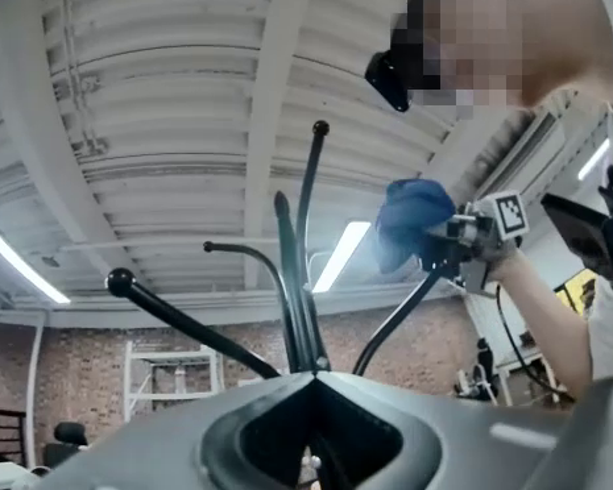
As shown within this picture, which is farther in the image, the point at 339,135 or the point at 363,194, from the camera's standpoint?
the point at 363,194

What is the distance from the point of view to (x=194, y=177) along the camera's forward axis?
4.690 ft

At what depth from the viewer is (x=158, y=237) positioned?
5.685 feet

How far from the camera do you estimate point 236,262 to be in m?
2.364

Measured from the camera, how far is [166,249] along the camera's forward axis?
192.2 centimetres

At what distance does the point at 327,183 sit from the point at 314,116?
58.0 centimetres

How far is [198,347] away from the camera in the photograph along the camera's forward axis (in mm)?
2091

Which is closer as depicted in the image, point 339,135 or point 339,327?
point 339,135

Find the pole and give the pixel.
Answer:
(295,286)

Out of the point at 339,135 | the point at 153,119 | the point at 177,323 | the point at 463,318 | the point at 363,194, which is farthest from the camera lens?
the point at 463,318

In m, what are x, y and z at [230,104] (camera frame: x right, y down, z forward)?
(-0.471, -0.902, 1.117)

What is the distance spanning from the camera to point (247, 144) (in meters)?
1.353

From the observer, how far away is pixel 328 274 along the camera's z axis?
1892 mm

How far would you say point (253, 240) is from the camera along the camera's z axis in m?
1.600

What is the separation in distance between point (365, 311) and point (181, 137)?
10.447ft

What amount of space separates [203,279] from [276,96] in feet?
7.645

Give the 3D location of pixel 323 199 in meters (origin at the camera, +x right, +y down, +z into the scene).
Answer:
(0.161, -0.432, 1.886)

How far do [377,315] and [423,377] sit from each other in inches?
51.39
